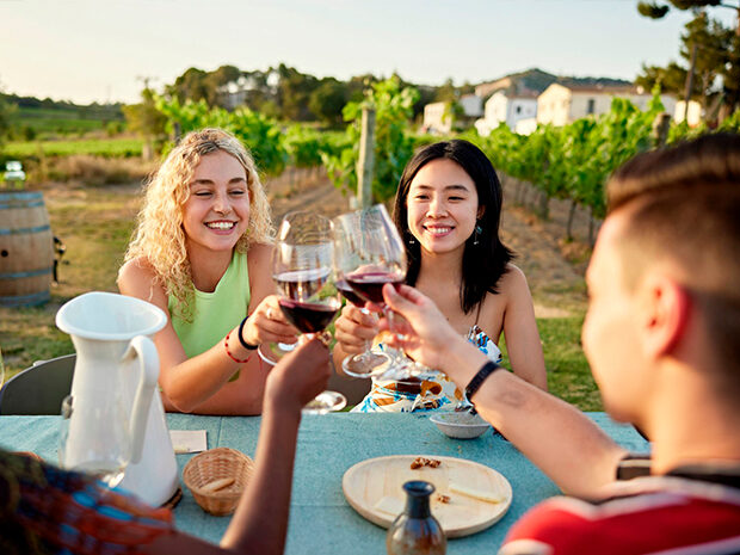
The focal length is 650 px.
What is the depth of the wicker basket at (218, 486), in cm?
178.0
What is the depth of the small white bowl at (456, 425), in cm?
212.7
